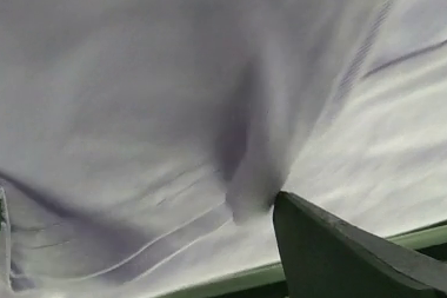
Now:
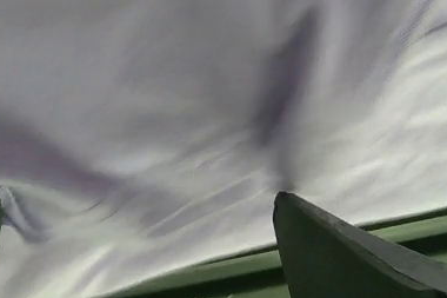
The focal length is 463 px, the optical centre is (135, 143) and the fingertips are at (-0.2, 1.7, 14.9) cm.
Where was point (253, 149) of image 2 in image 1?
[211, 185]
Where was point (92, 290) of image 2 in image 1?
out of view
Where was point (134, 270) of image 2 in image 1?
out of view
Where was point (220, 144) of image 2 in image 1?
[178, 182]
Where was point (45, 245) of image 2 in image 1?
[16, 281]
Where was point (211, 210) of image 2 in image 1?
[176, 244]
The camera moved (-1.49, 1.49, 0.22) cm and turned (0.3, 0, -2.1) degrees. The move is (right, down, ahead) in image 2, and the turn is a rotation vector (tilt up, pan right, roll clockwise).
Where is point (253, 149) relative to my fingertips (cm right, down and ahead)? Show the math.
Match in image 1: (211, 185)
Lens distortion: small
With the camera's turn undone = (211, 185) rotated by (-0.3, 0, 2.1) degrees = (209, 190)
Disparity in x = 209 − 253 = -44 px
Pixels from centre = 209 − 135 = 74 px
Depth = (focal length × move right − pixels from centre × move ahead) ÷ disparity = (463 × (-1.49) − 74 × 0.22) ÷ (-44) = (-689.87 − 16.28) ÷ (-44) = -706.15 ÷ (-44) = 16.0 cm
Right of the camera = (x − centre x) × depth ÷ focal length = (253 − 135) × 16.0 ÷ 463 = 4.1 cm
Down from the camera = (y − centre y) × depth ÷ focal length = (149 − 143) × 16.0 ÷ 463 = 0.2 cm
From the fingertips = (right, down, depth) − fingertips = (4.1, 0.2, 16.0) − (-0.2, 1.7, 14.9) = (4.3, -1.5, 1.1) cm
Between the fingers? no
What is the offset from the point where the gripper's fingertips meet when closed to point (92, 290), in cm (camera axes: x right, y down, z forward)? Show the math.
Match in image 1: out of view, so can't triangulate
Depth by eye ≈ 19.5 cm
Right of the camera = (x − centre x) × depth ÷ focal length = (92 − 135) × 19.5 ÷ 463 = -1.8 cm
Down from the camera = (y − centre y) × depth ÷ focal length = (290 − 143) × 19.5 ÷ 463 = 6.2 cm
From the fingertips = (right, down, depth) − fingertips = (-1.8, 6.2, 19.5) − (-0.2, 1.7, 14.9) = (-1.6, 4.5, 4.6) cm
Between the fingers? no
